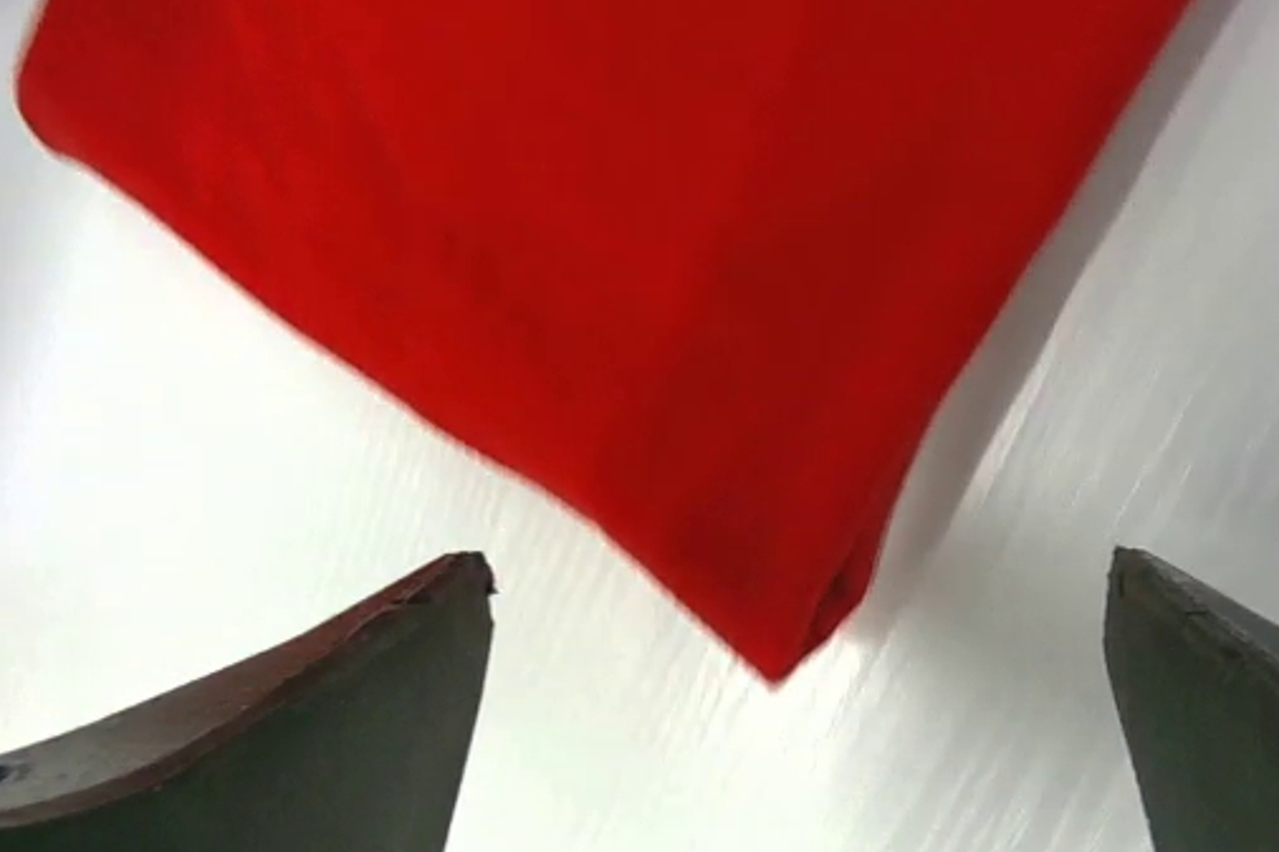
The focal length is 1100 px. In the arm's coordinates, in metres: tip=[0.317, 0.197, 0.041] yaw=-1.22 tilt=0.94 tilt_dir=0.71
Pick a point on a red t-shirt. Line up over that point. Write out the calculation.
Red t-shirt: pixel (618, 117)
Going straight down, the gripper lands at: (887, 548)
Error right in the picture ≈ -0.046 m
Error up in the picture ≈ 0.074 m
Picture right, in the arm's axes = (cos(yaw), sin(yaw)) = (cos(-1.22), sin(-1.22)) = (0.344, -0.939)
Picture up, in the arm's axes = (-sin(yaw), cos(yaw)) = (0.939, 0.344)
Move = error right · picture right + error up · picture up = -0.046 · (0.344, -0.939) + 0.074 · (0.939, 0.344) = (0.054, 0.069) m
New position = tip + move = (0.317, 0.197) + (0.054, 0.069) = (0.371, 0.266) m
Length of the move = √(0.054² + 0.069²) = 0.088 m
Lined up before moving (within 0.02 m)? 0.088 ≥ 0.02, so no
